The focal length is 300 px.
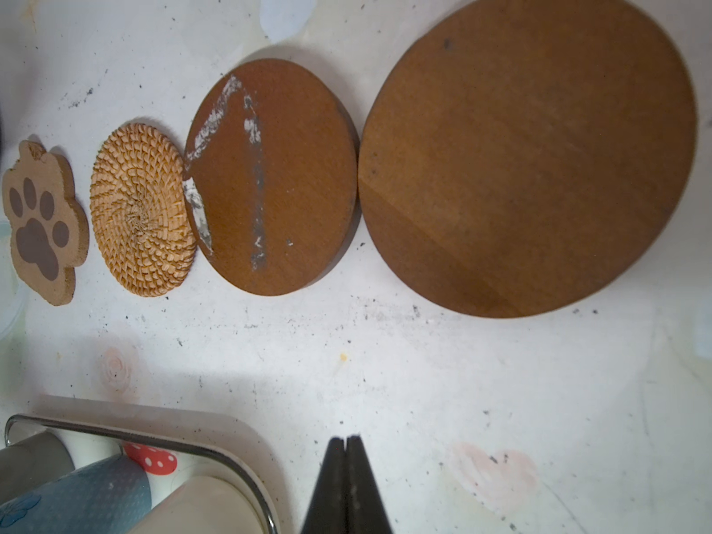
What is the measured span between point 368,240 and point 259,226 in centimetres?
5.8

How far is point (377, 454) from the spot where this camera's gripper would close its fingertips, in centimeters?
7.9

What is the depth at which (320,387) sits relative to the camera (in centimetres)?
16.6

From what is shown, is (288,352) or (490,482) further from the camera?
(288,352)

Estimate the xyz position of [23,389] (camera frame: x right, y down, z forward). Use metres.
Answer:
(-0.365, 0.125, 0.305)

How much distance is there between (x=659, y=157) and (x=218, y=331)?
0.218 meters

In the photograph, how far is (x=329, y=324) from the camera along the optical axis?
160mm

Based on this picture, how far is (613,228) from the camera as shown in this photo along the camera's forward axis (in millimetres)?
105

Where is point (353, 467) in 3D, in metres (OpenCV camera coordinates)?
(-0.001, 0.049, 0.075)

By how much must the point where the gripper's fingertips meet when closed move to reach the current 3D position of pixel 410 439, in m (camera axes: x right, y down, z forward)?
(0.032, 0.028, 0.059)

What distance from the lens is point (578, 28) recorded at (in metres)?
0.104

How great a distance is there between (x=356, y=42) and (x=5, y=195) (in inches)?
13.37

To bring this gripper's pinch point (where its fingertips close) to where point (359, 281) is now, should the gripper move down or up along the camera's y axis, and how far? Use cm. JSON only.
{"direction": "up", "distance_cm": 4.8}

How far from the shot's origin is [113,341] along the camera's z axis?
0.234 m

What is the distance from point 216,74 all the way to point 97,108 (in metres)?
0.112

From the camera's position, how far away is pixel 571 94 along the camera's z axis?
106 millimetres

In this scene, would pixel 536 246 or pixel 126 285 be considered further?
pixel 126 285

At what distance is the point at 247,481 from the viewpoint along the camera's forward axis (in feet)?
0.560

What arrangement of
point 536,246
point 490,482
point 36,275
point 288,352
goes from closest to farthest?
1. point 536,246
2. point 490,482
3. point 288,352
4. point 36,275

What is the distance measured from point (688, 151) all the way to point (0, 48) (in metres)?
0.446

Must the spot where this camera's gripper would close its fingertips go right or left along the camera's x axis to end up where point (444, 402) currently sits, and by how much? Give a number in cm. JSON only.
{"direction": "right", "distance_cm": 4.7}

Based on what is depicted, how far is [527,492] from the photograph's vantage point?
0.132 metres

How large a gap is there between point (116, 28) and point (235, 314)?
7.53 inches

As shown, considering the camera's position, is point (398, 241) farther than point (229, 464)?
No

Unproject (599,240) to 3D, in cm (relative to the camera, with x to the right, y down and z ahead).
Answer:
(8.3, -0.8, 10.6)

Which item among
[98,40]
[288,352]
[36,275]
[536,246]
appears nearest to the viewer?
[536,246]

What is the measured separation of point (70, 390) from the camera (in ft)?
0.879
